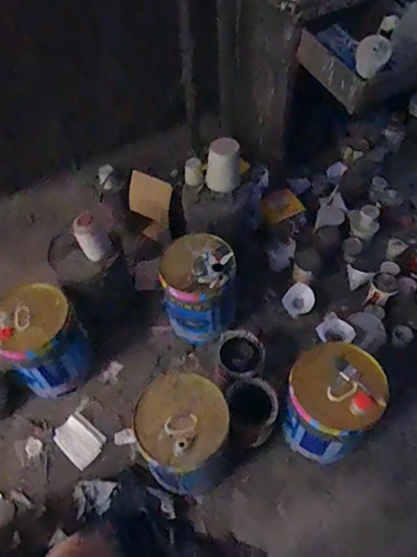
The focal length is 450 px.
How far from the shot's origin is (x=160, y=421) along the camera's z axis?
3.921ft

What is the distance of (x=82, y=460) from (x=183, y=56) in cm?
171.5

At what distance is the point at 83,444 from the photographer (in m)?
1.491

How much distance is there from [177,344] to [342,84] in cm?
113.8

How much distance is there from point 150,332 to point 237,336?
0.380 m

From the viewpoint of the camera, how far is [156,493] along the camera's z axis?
1357 millimetres

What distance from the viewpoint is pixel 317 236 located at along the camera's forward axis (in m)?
2.005

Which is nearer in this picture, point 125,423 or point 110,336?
point 125,423

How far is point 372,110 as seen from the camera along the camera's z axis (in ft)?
7.279

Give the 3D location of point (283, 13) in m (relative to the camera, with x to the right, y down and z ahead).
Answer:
(0.295, -1.046, 1.796)

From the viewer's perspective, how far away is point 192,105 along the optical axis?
2.248 meters

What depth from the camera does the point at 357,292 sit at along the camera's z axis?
70.00 inches

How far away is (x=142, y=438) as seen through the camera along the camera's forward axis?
3.849 ft

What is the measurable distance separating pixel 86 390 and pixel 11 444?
30.0 centimetres

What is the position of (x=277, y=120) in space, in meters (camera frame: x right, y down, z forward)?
(0.326, -0.742, 2.138)

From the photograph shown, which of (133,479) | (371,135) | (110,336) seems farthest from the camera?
(371,135)

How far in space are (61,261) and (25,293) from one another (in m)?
0.227

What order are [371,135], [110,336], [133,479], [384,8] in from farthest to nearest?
[371,135], [384,8], [110,336], [133,479]

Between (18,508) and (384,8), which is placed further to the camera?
(384,8)

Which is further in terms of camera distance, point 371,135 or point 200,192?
point 371,135

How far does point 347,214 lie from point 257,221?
0.405m

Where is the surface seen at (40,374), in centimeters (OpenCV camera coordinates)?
(-57.8, 33.0, 152.3)

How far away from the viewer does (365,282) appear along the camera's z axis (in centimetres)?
179.6
